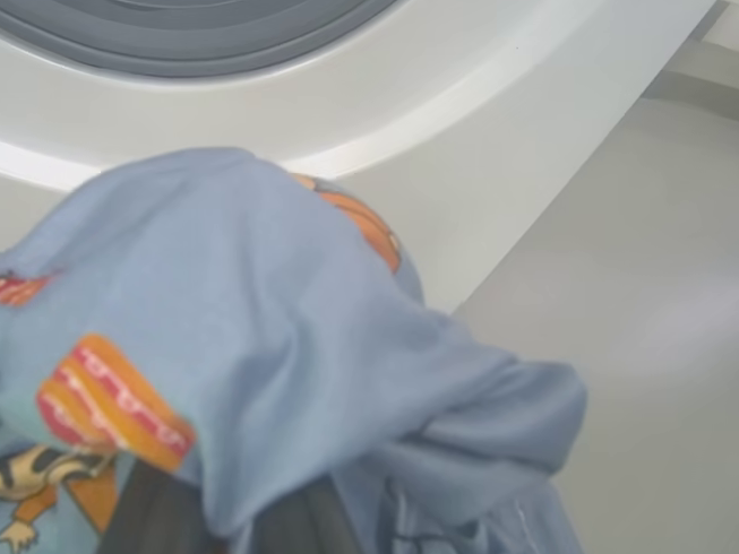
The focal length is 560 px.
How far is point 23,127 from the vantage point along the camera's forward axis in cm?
27.1

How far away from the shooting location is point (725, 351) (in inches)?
31.51

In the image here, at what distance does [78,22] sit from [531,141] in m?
0.264

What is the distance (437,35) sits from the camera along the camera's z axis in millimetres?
297

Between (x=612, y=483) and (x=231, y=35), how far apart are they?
54.4 centimetres

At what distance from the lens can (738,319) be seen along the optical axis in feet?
2.814

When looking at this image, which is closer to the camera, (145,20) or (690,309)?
(145,20)

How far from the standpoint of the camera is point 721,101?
1.363m

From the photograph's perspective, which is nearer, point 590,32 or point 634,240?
point 590,32

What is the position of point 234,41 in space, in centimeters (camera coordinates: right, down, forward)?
(-6.7, -12.1, 27.0)

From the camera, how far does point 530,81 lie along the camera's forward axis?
1.031 ft

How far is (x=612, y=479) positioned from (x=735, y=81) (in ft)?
3.763

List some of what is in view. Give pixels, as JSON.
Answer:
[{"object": "clothes", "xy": [246, 322]}]

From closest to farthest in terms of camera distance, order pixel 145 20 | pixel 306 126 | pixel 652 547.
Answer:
pixel 145 20, pixel 306 126, pixel 652 547

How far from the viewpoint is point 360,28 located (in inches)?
11.24

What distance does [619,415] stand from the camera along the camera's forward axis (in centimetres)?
65.2

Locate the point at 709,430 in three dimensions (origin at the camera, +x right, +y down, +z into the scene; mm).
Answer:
(367, 167, 692)

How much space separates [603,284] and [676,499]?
277 millimetres
